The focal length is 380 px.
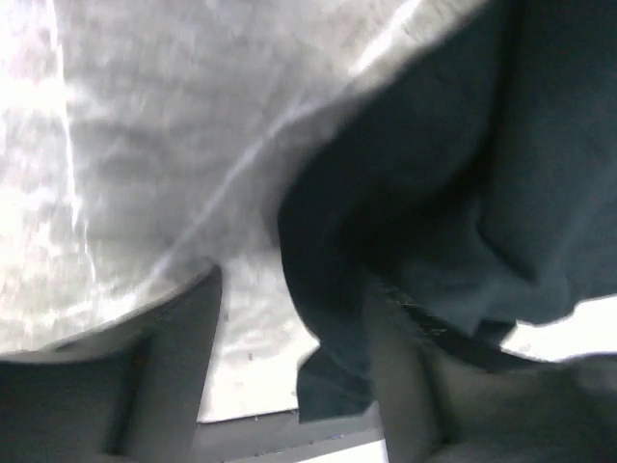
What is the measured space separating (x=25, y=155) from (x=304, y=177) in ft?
0.255

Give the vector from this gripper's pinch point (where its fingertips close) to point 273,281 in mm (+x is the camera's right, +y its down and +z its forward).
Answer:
(-9, 3, 16)

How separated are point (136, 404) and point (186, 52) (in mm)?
79

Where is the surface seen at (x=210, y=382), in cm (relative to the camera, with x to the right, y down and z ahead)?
(-5.5, 8.4, 21.3)

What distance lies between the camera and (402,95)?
0.114 meters

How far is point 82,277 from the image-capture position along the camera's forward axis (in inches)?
5.07

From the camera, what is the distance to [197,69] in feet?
0.307

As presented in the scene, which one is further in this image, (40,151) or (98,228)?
(98,228)

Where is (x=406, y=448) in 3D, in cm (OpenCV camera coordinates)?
(2.1, 4.5, 7.9)

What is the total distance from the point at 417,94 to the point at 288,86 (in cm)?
3.9

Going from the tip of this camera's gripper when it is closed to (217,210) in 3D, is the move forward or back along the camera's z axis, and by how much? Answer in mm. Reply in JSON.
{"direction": "back", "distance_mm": 22}

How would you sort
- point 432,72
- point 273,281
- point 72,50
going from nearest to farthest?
point 72,50
point 432,72
point 273,281

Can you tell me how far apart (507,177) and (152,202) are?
109 millimetres

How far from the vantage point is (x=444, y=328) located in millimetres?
91

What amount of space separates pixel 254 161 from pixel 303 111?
22 mm

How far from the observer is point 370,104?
11.7 centimetres

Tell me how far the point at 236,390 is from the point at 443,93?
20.1cm

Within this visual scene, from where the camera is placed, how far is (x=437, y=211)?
12.6cm

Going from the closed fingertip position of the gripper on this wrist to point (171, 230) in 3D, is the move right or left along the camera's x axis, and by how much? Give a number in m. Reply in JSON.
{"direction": "left", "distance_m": 0.040}

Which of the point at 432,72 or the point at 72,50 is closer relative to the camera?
the point at 72,50

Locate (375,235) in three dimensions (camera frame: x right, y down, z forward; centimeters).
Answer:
(2.4, 0.1, 13.3)

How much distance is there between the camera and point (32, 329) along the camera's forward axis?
0.455 feet

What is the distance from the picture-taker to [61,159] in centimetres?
9.8

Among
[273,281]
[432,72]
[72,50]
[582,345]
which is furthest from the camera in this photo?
[582,345]

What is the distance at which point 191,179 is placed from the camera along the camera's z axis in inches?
4.54

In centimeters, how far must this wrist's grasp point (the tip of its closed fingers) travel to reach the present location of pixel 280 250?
1.2

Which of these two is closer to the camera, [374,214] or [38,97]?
[38,97]
